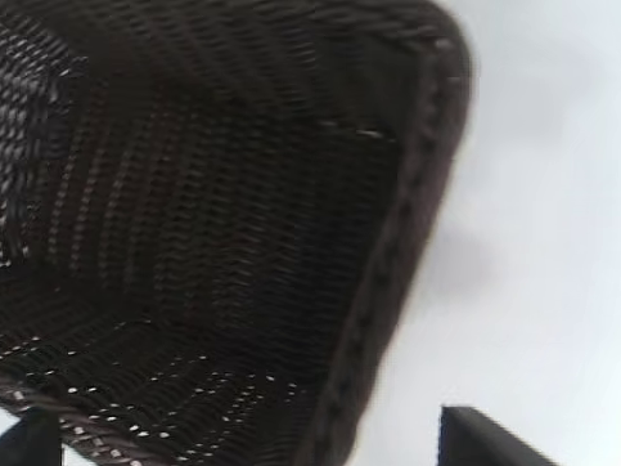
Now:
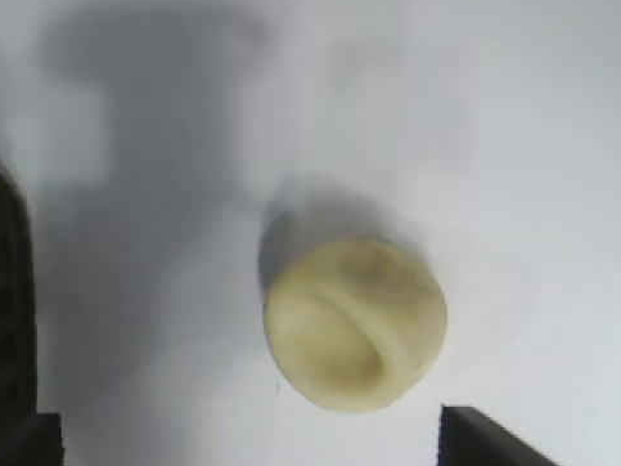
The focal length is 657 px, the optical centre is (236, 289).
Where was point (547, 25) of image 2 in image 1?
out of view
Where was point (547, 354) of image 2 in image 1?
out of view
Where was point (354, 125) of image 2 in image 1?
out of view
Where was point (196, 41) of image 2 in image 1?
out of view
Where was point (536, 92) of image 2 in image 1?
out of view
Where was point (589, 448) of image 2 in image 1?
out of view
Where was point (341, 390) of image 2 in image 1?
out of view
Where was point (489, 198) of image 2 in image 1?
out of view
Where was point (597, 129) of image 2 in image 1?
out of view
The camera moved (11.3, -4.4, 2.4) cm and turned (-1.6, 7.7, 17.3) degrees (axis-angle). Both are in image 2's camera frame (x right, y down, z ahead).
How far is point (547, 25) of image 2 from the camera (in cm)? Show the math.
In image 1: out of view, so can't triangulate
Depth ≈ 23.5 cm
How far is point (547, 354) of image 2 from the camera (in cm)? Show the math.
In image 1: out of view, so can't triangulate
Depth ≈ 23.7 cm
